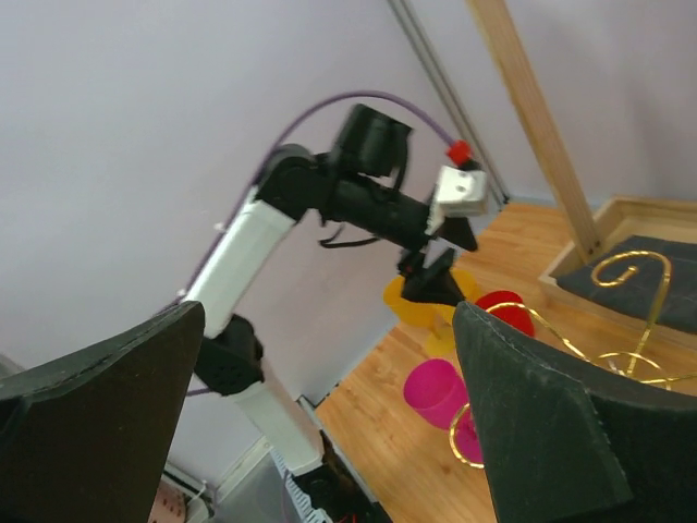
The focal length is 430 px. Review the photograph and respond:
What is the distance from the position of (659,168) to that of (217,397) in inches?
37.79

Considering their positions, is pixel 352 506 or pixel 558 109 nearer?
pixel 352 506

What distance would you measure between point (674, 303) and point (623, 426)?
65.3cm

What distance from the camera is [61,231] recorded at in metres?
0.715

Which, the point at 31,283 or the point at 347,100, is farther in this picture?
the point at 347,100

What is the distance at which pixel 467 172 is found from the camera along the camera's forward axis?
0.414 metres

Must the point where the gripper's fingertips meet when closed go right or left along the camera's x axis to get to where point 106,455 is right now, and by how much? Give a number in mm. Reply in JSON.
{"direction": "left", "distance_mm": 45}

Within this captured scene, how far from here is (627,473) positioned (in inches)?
2.42

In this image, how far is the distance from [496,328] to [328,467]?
60.9 centimetres

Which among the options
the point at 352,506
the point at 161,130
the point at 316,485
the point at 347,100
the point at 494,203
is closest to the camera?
the point at 316,485

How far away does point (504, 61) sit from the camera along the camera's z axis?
58.9 cm

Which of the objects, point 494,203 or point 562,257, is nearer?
point 562,257

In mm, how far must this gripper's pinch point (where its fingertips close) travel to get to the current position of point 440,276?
324

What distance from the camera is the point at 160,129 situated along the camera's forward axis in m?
0.747

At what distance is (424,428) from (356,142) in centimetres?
53.8

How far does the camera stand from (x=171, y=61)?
731mm

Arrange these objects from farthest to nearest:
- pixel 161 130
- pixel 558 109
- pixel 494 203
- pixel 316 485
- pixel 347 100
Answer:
pixel 494 203 > pixel 347 100 > pixel 558 109 > pixel 161 130 > pixel 316 485

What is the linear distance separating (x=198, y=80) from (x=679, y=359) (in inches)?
34.63

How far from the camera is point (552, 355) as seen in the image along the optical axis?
9.6 cm

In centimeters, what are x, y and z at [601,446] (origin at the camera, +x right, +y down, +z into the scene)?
(4.0, 2.9, 6.6)

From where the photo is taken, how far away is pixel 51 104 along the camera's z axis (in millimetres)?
670

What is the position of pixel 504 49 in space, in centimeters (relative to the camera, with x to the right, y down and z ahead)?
(22.1, -29.0, 58.3)

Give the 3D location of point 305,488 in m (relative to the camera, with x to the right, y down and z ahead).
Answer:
(-0.061, 0.352, 0.644)

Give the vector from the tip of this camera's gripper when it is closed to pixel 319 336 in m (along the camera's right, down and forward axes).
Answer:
(-0.054, 0.161, 0.843)

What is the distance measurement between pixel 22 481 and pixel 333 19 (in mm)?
927

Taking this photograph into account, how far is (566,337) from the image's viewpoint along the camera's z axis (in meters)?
0.708

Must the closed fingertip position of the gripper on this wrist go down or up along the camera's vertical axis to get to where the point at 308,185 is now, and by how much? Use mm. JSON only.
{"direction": "up", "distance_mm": 95}
